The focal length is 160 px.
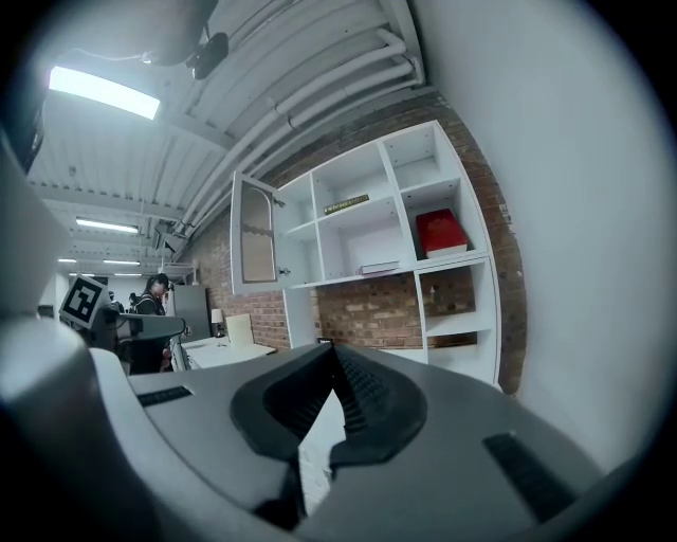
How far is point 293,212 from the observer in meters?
1.078

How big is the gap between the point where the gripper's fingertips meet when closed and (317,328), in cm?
112.4

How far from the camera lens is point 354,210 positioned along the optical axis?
72.6 cm

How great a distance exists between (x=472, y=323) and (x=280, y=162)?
6.420 ft

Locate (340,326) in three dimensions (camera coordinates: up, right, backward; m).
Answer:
(-0.419, 0.027, -1.058)

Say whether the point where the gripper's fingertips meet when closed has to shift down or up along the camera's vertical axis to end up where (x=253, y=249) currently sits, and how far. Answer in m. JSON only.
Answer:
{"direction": "up", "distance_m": 0.136}

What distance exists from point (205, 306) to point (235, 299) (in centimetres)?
91.2

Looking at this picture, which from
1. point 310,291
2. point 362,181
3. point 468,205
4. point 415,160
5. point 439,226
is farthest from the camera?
point 310,291

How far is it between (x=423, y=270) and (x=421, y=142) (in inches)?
25.94

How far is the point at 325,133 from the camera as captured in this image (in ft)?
3.925

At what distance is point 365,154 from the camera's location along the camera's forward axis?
0.740 metres

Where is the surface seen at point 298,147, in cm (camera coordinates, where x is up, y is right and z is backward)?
(114.0, -36.0, -132.2)

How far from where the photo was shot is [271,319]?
1.389 m

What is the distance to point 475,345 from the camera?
0.609 m

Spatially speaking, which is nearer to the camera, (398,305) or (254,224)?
(254,224)

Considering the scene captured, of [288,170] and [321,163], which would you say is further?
[288,170]

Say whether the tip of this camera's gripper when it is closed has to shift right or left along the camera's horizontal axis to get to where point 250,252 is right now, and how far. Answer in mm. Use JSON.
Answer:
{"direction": "left", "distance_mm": 420}

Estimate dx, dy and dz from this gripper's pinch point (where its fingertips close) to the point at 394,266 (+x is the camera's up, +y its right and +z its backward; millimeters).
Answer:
(51, 236, -506)

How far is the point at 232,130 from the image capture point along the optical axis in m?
1.203

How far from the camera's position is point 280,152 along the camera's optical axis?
4.521ft

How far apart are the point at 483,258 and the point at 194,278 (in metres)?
3.602

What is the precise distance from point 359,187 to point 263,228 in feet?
2.069

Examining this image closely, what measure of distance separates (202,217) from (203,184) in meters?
0.493

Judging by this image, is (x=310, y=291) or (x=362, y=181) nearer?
(x=362, y=181)

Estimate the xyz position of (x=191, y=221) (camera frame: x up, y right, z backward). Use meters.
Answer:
(0.727, -2.384, -2.070)

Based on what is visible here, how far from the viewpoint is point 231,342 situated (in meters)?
1.327

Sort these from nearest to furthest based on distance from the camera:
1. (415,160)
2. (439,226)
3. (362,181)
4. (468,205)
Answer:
(468,205), (439,226), (415,160), (362,181)
